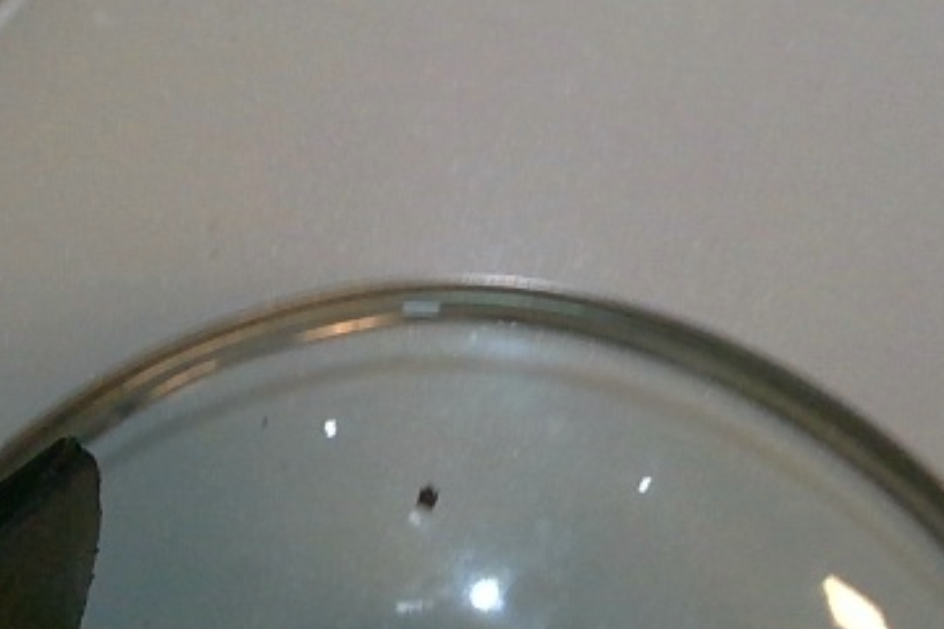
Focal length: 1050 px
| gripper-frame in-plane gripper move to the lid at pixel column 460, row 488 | Left by 0.3 cm, then down by 7.7 cm |
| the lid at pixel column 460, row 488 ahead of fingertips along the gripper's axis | 8.5 cm |
